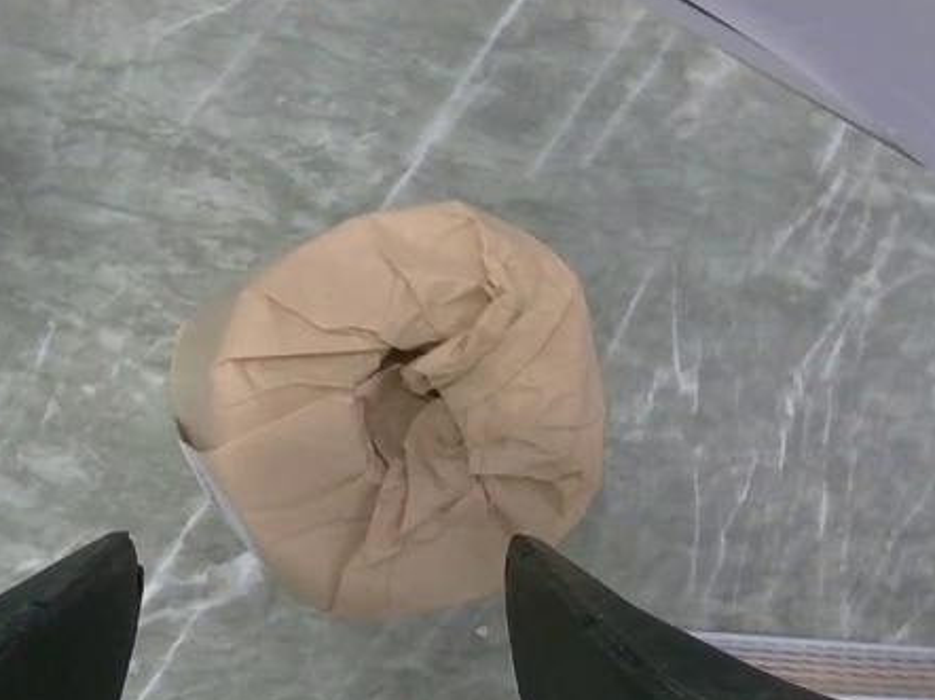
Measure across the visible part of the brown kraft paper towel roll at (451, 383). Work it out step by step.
Actual span ≈ 10.7 cm
Endpoints: (232, 523), (582, 301)
Span in pixels = √((582 − 232)² + (523 − 301)²) = 414 px
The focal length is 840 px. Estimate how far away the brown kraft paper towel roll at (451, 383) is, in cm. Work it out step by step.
Depth = focal length × actual span / span in pixels = 840 × 10.7 / 414 = 21.7 cm
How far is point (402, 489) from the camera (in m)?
0.205
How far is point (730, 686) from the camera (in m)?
0.080
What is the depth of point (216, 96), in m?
0.298
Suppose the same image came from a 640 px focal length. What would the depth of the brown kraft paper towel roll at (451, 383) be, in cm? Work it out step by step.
Depth = focal length × actual span / span in pixels = 640 × 10.7 / 414 = 16.5 cm
